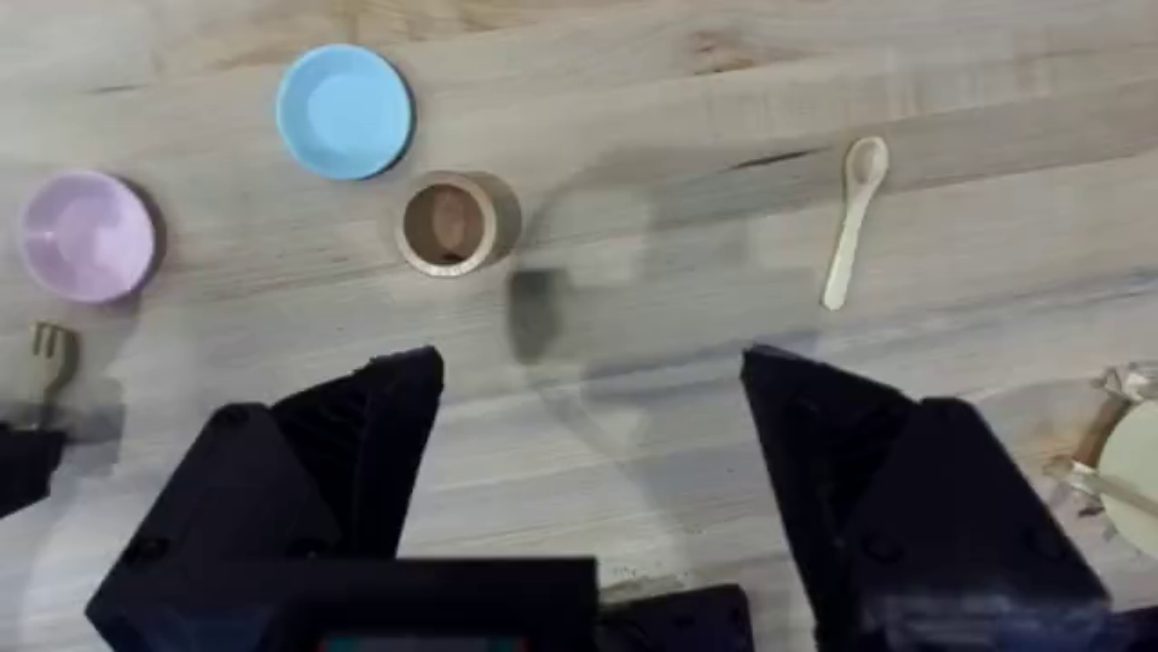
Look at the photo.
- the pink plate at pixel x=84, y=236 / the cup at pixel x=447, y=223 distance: 0.23 metres
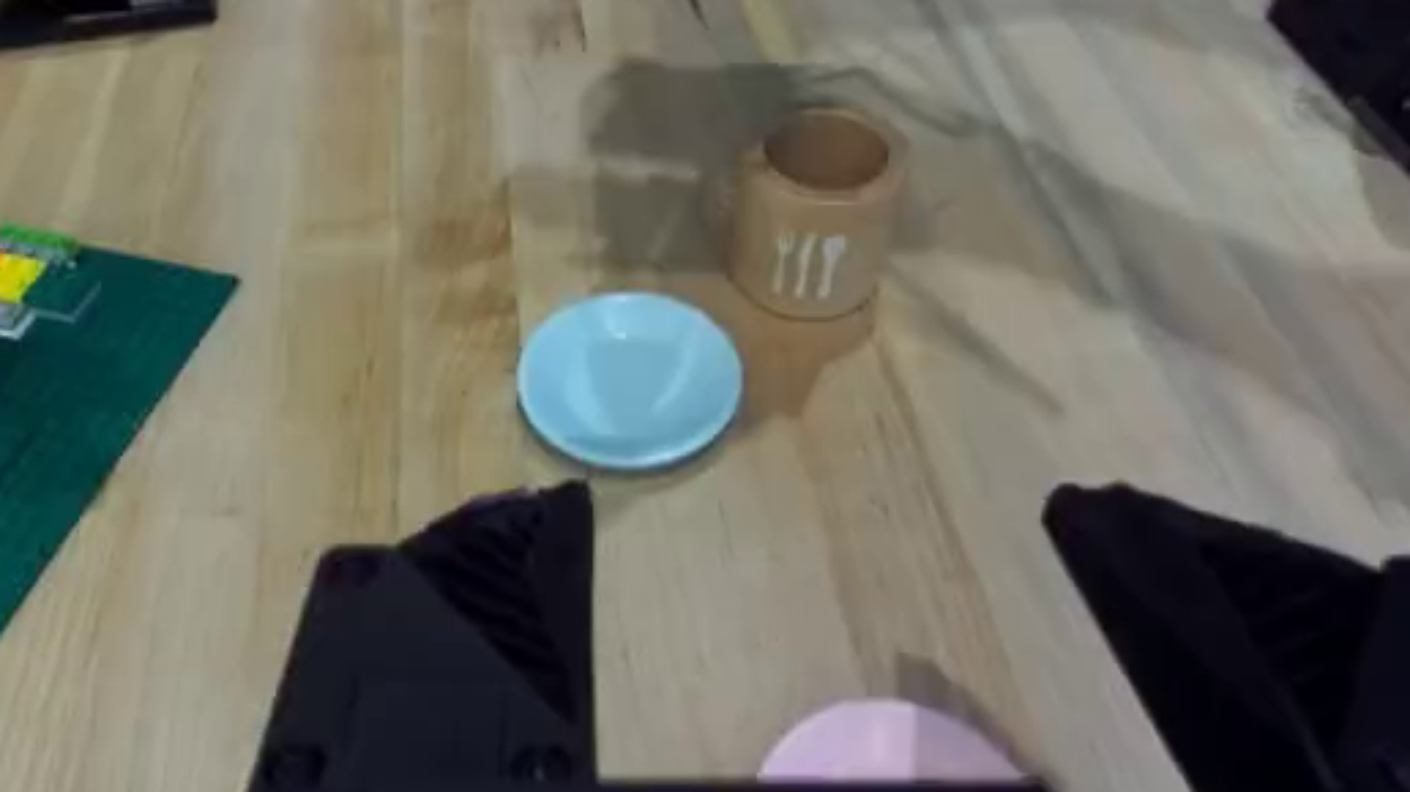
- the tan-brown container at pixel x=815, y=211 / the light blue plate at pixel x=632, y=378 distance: 0.09 metres
